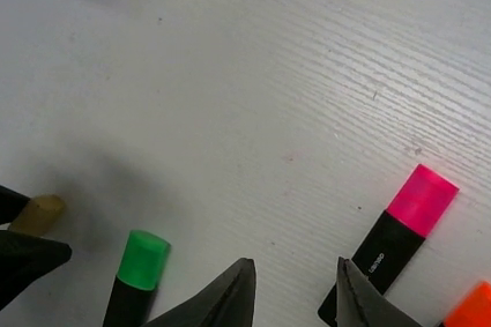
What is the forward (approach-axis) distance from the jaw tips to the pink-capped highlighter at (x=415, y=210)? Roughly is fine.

7 centimetres.

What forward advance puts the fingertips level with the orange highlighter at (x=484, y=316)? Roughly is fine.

3 centimetres.

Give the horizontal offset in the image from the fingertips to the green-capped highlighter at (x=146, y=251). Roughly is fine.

Left: 10 centimetres.

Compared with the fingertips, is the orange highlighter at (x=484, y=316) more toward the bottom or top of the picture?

Bottom.

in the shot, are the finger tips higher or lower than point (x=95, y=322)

Higher.

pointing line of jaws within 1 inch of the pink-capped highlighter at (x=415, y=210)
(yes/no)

No.

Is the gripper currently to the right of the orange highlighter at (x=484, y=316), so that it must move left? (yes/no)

No.

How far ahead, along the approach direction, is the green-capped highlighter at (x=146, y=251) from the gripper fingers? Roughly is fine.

8 centimetres.

